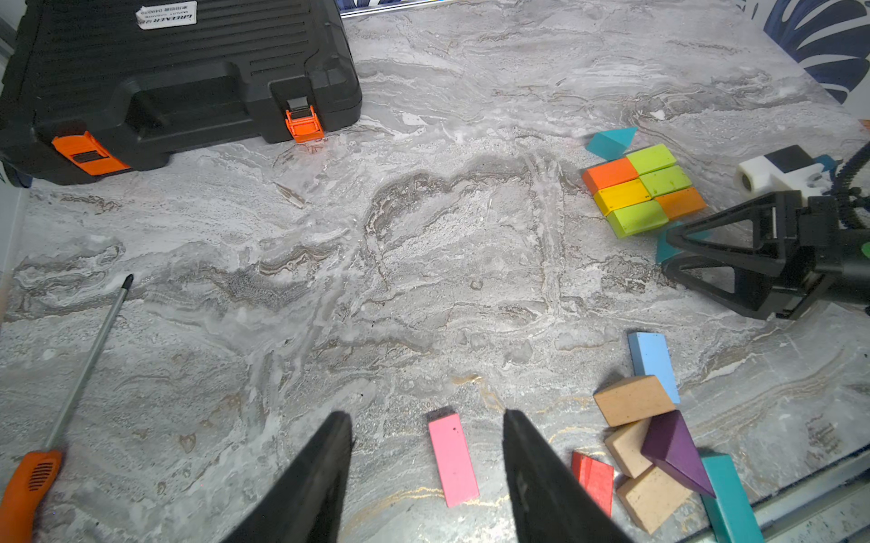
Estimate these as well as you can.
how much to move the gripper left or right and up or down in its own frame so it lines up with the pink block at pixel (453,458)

0.9 inches right, 6.9 inches down.

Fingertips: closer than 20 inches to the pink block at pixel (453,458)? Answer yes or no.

Yes.

